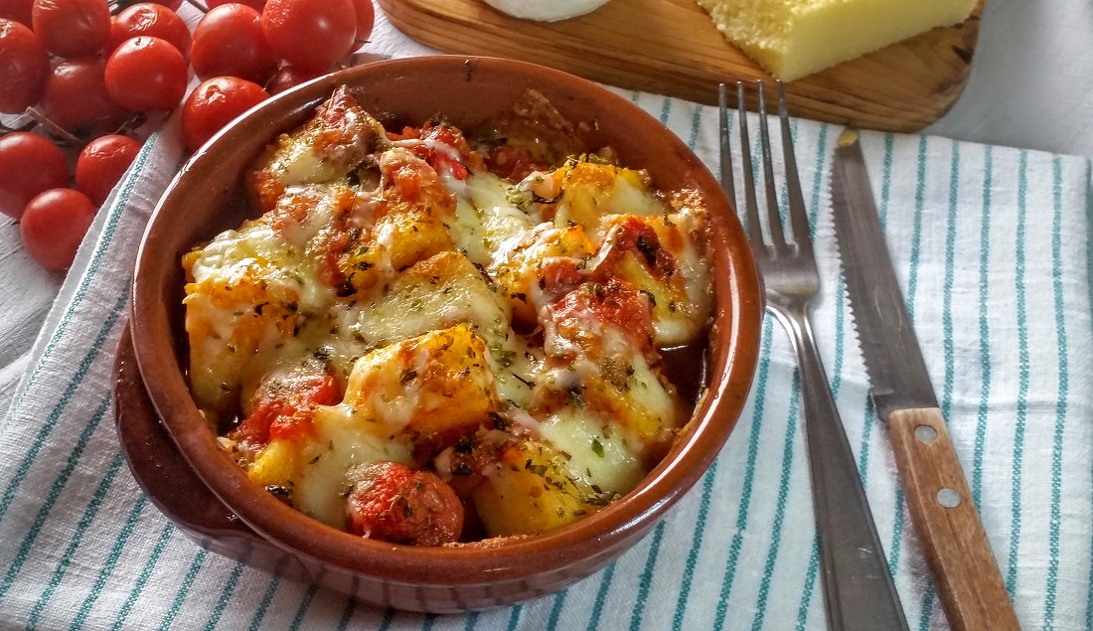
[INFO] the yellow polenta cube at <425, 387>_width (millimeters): 36
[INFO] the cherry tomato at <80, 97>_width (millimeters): 27
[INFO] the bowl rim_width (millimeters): 150
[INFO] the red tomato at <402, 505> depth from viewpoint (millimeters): 338
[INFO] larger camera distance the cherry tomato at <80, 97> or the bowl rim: cherry tomato
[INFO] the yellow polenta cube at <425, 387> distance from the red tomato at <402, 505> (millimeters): 29
